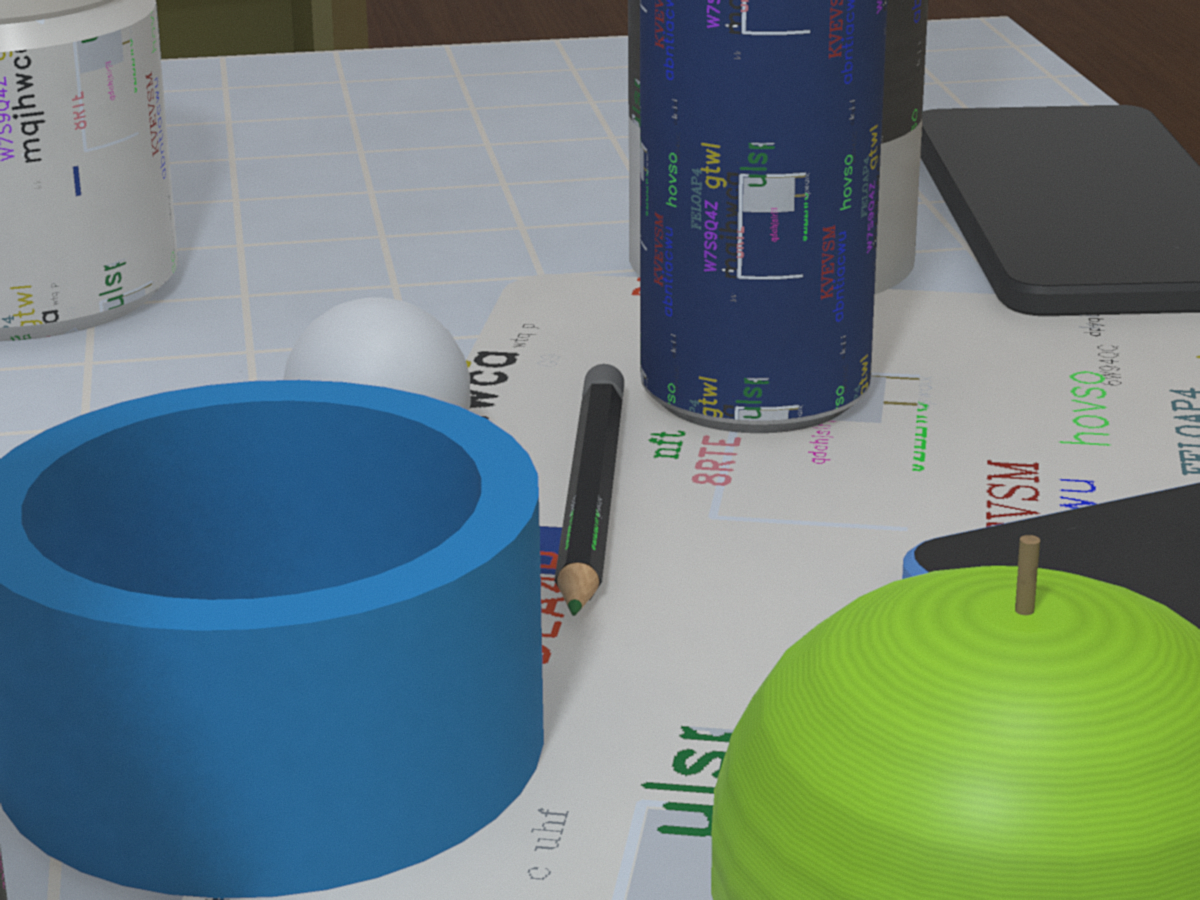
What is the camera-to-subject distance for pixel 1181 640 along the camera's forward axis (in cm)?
31.0

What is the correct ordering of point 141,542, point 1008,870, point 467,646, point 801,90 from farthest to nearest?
point 801,90
point 141,542
point 467,646
point 1008,870

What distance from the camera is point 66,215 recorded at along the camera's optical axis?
0.58m

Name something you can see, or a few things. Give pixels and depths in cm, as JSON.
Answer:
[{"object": "pencil", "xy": [590, 487], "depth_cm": 49.3}]

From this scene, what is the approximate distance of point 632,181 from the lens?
62.4 centimetres

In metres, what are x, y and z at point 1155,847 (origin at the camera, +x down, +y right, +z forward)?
(0.047, 0.066, 0.287)

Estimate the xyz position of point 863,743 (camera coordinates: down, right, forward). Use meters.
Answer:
(0.036, 0.032, 0.297)

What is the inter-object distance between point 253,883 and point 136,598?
0.161ft

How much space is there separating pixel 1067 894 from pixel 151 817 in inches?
6.05

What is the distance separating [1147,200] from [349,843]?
1.179ft

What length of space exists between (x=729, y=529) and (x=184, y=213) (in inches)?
9.85

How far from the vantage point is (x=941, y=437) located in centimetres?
53.5

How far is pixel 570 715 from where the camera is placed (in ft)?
1.41

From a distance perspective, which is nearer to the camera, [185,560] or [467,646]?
[467,646]

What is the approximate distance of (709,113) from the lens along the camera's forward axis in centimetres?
50.6

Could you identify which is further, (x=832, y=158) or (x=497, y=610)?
(x=832, y=158)

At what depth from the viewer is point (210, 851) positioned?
375mm

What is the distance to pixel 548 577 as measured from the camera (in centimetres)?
47.6
